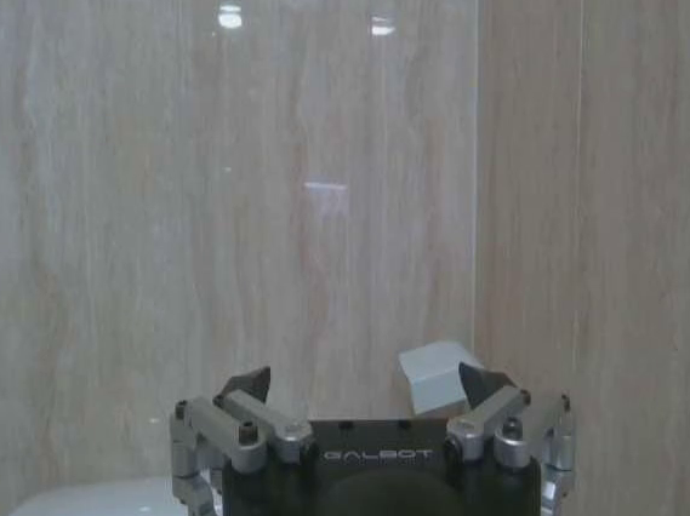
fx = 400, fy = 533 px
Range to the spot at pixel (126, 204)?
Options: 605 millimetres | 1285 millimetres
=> 605 millimetres
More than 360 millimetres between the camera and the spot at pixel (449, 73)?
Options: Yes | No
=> Yes
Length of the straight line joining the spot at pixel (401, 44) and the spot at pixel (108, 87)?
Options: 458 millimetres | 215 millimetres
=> 458 millimetres
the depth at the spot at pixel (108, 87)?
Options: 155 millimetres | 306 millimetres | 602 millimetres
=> 602 millimetres
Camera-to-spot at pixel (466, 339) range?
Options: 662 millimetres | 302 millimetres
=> 662 millimetres
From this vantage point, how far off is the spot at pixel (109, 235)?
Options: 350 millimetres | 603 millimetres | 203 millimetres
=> 603 millimetres
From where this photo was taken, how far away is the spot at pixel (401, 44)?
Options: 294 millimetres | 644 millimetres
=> 644 millimetres
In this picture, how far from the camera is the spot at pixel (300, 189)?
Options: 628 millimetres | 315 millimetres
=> 628 millimetres
